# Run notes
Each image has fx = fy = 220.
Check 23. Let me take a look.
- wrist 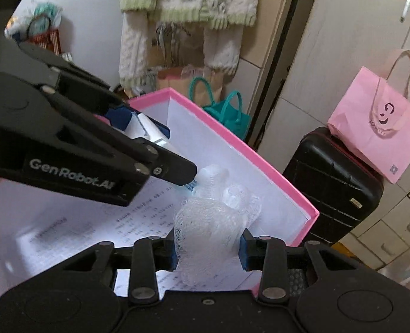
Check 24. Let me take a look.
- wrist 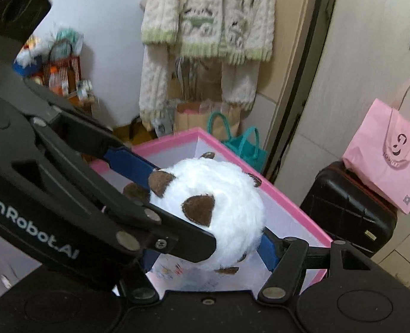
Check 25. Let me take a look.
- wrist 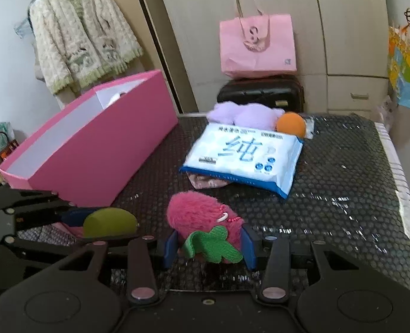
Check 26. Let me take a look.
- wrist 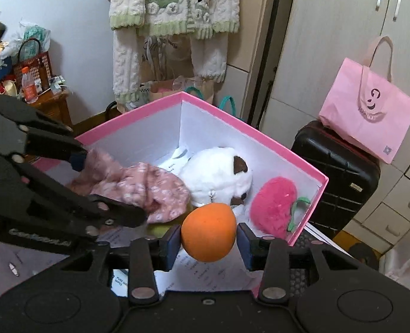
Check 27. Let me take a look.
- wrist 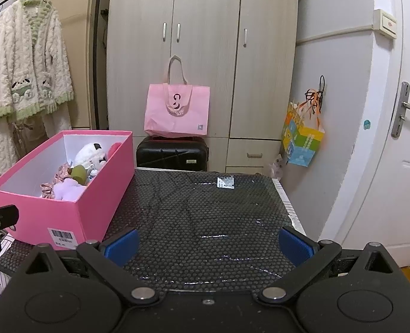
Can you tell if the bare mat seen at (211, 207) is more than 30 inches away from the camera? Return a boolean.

false

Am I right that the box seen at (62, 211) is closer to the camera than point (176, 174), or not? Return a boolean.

true

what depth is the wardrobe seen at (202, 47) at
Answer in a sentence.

It's 41.3 inches away.

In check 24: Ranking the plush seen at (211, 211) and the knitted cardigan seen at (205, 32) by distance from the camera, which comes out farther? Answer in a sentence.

The knitted cardigan is more distant.

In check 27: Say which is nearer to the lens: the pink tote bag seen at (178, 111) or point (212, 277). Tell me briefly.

Should be point (212, 277).

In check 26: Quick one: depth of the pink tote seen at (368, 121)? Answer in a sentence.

Its depth is about 22.9 inches.

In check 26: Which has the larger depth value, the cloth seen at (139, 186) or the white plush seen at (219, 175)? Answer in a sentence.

The white plush is more distant.

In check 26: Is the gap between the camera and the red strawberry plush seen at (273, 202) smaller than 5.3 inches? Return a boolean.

false

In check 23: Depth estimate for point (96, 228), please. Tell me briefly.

Looks like 8.9 inches.

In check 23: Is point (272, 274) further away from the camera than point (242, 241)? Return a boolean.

false

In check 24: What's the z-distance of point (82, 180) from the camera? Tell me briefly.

About 2.8 inches.

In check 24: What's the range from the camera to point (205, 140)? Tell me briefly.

Around 10.3 inches.

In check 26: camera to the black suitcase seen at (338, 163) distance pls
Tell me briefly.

25.4 inches from the camera.

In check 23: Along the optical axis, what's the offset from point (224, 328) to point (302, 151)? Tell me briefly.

By about 25.6 inches.

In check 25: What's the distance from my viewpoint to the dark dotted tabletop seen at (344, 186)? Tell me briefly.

8.0 inches from the camera.

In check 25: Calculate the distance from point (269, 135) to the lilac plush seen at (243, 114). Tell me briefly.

~2.3 inches

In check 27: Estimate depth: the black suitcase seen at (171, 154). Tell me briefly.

Maybe 41.4 inches.

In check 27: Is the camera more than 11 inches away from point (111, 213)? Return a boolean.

true

